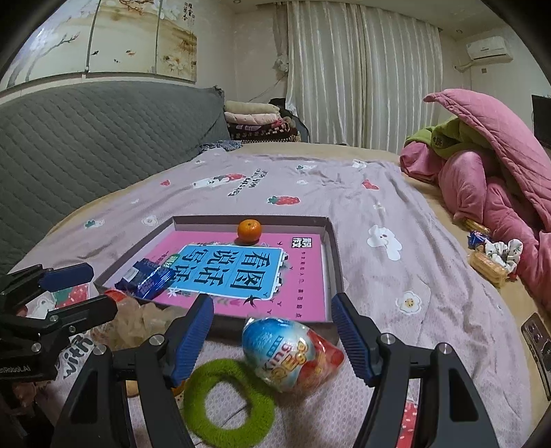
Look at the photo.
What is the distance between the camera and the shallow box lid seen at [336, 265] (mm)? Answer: 235 mm
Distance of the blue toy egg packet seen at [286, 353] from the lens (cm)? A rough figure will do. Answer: 12 cm
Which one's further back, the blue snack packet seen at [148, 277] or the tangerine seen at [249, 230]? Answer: The tangerine
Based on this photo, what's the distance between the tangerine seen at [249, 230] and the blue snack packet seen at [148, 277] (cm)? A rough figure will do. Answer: 17 cm
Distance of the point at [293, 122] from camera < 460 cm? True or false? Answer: True
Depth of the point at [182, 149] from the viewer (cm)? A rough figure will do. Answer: 119 cm
